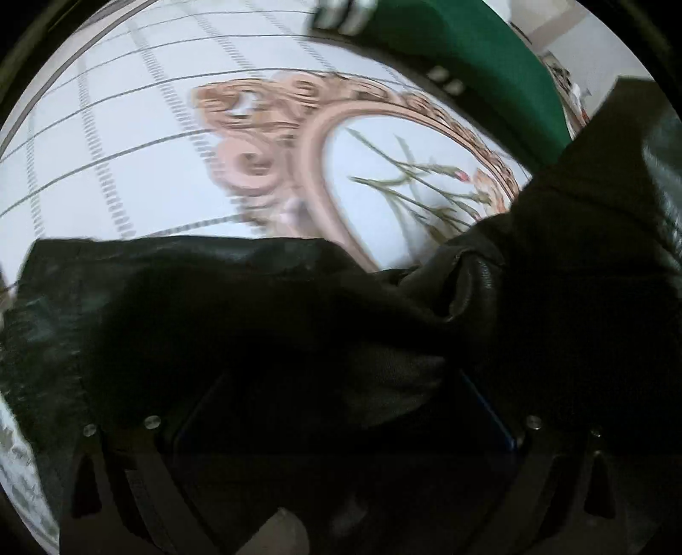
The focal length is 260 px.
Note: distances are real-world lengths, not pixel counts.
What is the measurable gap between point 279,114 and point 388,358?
0.163m

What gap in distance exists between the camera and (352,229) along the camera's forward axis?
0.153m

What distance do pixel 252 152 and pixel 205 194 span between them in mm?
39

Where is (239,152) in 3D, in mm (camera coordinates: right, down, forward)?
(-61, -83, 135)

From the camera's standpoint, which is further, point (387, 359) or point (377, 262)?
point (377, 262)

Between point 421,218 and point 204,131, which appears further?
point 421,218

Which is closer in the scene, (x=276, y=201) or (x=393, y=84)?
(x=276, y=201)

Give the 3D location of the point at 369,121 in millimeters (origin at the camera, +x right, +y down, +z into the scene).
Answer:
(22, -127, 168)

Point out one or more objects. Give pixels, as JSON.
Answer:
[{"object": "black leather-like garment", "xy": [264, 308]}, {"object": "flat green cloth", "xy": [469, 51]}, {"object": "white bedspread", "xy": [128, 141]}]

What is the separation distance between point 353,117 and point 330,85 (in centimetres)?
3.8

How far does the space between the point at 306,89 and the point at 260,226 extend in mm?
117

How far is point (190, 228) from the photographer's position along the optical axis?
0.123 meters

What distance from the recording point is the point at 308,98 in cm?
15.4

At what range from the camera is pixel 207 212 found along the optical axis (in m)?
0.127

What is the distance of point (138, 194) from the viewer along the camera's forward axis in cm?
11.1

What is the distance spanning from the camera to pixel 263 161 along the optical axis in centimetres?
14.0

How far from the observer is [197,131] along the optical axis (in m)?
0.125

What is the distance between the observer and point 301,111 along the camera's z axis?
0.495 ft
